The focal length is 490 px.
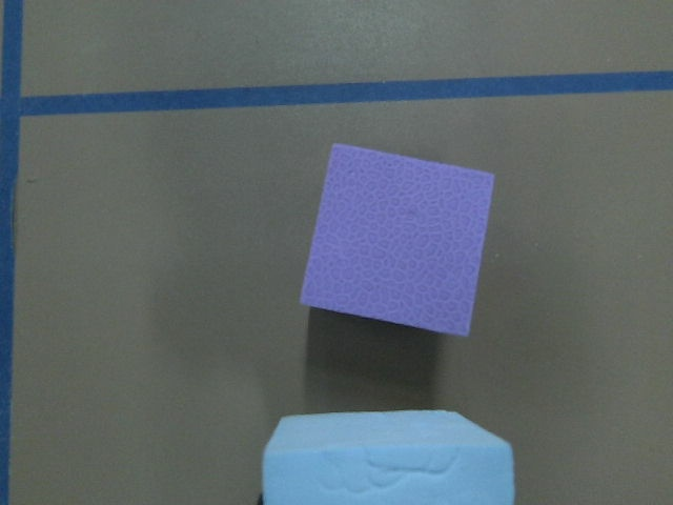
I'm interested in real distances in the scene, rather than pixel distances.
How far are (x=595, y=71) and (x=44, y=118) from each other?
280 mm

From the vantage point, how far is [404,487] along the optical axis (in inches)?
4.69

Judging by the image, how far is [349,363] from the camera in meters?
0.23

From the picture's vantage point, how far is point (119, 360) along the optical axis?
0.23 m

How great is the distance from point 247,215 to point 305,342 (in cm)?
6.8

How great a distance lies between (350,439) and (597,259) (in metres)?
0.17

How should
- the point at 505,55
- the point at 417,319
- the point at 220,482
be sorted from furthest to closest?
the point at 505,55 > the point at 220,482 > the point at 417,319

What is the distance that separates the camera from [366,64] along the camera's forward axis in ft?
0.81

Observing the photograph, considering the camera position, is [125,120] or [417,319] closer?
[417,319]

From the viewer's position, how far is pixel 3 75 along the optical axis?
0.806 feet

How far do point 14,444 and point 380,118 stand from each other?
0.24 meters

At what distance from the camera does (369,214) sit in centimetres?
17.8

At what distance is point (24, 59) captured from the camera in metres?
0.25

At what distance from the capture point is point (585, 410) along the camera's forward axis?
23.0 cm

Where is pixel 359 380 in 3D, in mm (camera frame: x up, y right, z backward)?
(-62, 11, -231)

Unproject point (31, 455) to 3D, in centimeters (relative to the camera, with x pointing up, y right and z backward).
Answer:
(-9.6, -14.4, -22.8)

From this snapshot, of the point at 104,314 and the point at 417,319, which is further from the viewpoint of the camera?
the point at 104,314

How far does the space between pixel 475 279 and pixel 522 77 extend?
0.13 metres

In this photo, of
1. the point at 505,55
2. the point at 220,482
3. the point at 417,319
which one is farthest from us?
the point at 505,55

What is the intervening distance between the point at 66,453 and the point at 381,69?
241 millimetres

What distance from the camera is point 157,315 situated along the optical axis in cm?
23.4

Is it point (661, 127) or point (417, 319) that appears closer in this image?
point (417, 319)

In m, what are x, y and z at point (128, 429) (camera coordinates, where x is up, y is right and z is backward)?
(-0.085, -0.098, -0.229)
